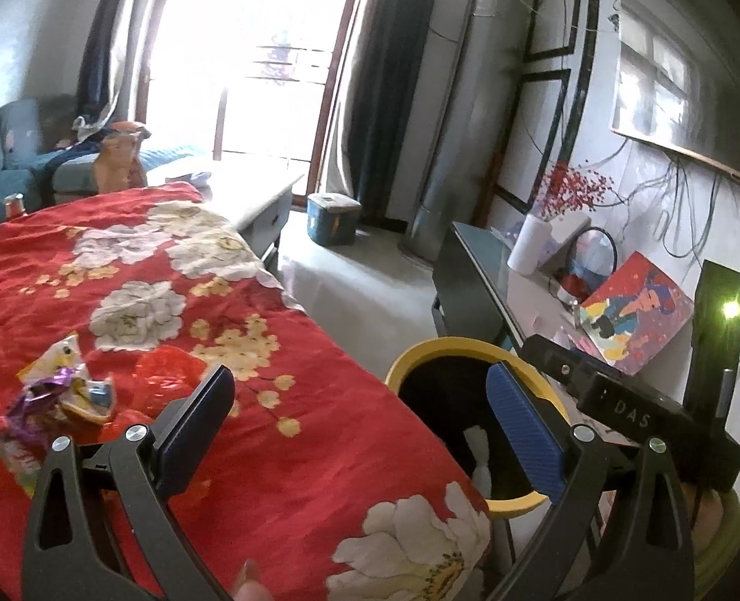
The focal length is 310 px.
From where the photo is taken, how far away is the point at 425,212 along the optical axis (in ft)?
5.757

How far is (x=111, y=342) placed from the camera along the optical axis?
211 millimetres

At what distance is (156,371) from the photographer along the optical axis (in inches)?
6.70

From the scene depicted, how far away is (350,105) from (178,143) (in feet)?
3.569

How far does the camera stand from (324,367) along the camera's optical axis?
0.866ft

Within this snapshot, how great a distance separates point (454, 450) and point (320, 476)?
1.230 ft

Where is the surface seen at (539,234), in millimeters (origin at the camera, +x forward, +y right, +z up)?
(871, 543, 204)

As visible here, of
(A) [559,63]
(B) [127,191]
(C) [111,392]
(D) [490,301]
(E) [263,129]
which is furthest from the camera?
(E) [263,129]

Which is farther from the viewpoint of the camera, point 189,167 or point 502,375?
point 189,167

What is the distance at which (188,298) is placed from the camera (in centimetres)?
27.8

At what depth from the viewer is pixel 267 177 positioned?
128.6cm

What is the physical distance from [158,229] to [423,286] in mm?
1370

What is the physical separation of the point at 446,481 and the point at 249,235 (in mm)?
937

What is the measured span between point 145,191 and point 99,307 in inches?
15.49

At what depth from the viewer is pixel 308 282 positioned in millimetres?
1418

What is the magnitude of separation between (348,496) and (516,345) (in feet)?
2.058

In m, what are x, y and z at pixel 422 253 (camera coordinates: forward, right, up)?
(1.855, 0.317, 0.281)

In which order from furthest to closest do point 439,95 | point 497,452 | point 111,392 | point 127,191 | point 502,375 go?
point 439,95
point 127,191
point 497,452
point 111,392
point 502,375

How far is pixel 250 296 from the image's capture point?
0.307 m

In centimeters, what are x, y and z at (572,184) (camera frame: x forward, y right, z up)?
(77.9, 64.6, 35.3)

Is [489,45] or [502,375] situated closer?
[502,375]

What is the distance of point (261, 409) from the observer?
0.210 m

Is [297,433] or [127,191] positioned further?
[127,191]
